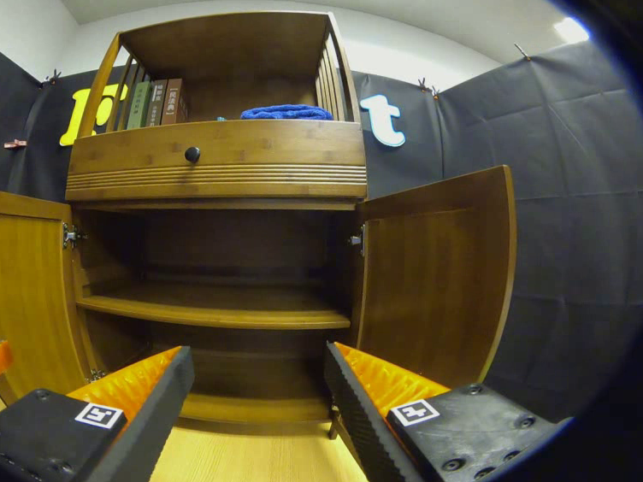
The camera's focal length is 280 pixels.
Between pixel (127,147) and pixel (144,311), the one more in the foreground is pixel (127,147).
Checking pixel (36,267) against pixel (128,303), the farther from the camera turns out to be pixel (128,303).
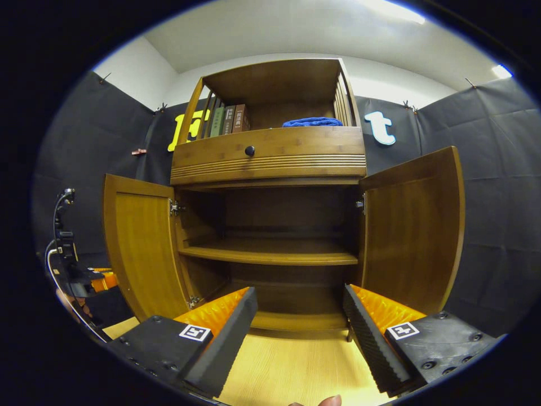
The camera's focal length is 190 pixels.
Between pixel (275,259) and pixel (386,157), the one more in the foreground is pixel (275,259).
Checking pixel (278,294) against pixel (146,216), the farther from the camera turns out to be pixel (278,294).
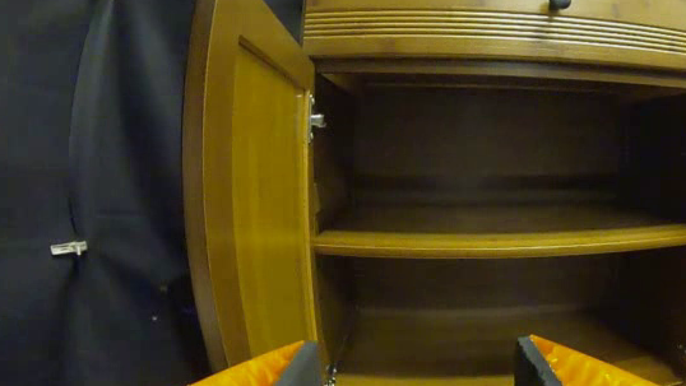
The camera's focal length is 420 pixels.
Between pixel (659,186) and pixel (429,3), the one more in the foreground is pixel (429,3).
Checking pixel (114,291) against pixel (413,5), the farther from the camera turns out to be pixel (114,291).
